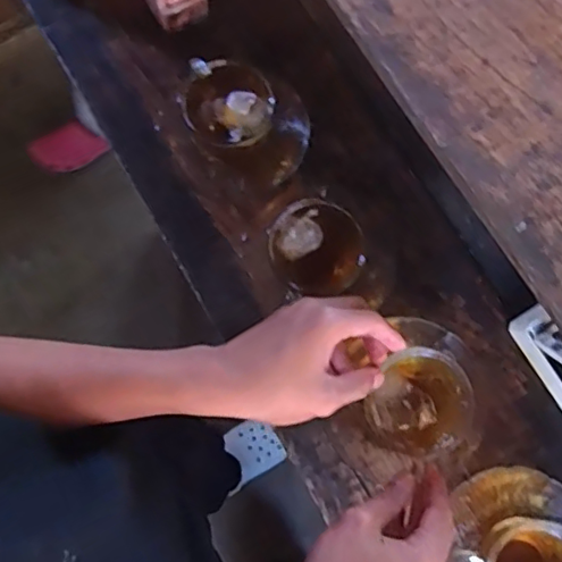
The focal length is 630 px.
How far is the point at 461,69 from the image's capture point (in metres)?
0.468

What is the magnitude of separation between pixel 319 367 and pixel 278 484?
985 millimetres

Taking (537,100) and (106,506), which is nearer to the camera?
(106,506)

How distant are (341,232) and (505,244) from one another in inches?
6.02

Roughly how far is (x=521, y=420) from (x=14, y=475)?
16.03 inches

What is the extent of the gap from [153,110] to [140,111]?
1.8 centimetres

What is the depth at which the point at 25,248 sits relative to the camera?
5.020 ft

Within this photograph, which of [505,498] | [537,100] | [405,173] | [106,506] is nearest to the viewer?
[106,506]

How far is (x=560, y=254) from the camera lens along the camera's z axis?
1.431 feet

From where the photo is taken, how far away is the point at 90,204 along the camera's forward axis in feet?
5.010

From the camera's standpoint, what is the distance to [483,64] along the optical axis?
1.542 ft

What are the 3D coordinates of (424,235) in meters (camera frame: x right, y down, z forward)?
(0.136, -0.043, 0.589)

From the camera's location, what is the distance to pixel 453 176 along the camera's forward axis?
0.454 metres

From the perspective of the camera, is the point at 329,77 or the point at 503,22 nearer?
the point at 503,22

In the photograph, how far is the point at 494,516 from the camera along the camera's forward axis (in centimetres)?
51.9

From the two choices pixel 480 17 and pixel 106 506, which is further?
pixel 480 17

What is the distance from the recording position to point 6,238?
1.532 meters

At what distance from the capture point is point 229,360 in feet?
1.406

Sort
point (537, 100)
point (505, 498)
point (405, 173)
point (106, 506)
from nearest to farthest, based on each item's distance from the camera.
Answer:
point (106, 506) → point (537, 100) → point (505, 498) → point (405, 173)

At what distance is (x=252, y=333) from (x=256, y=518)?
99.0cm

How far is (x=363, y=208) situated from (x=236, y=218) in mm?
120

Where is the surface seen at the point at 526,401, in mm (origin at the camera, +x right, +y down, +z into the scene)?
(220, 107, 560)

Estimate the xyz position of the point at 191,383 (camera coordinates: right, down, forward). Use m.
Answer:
(-0.057, 0.065, 0.415)
